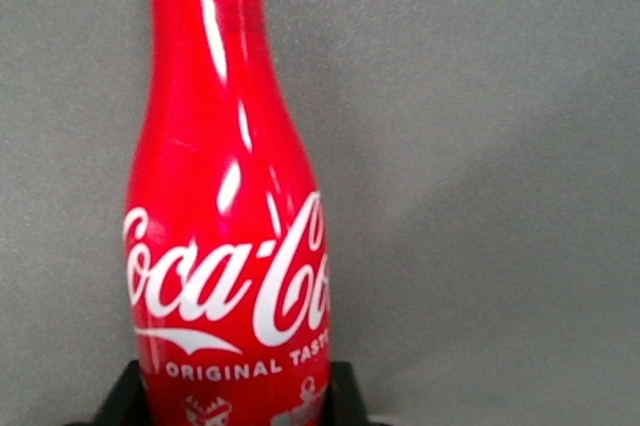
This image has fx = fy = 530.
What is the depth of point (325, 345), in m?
0.13
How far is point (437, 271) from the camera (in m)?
0.17
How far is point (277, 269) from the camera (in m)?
0.12
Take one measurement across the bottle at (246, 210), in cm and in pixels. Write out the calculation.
Real size ≈ 4.6 cm
Opposite edges: (125, 219), (321, 205)
Size in the image = sqrt((321 - 125)^2 + (219 - 205)^2) = 196 px
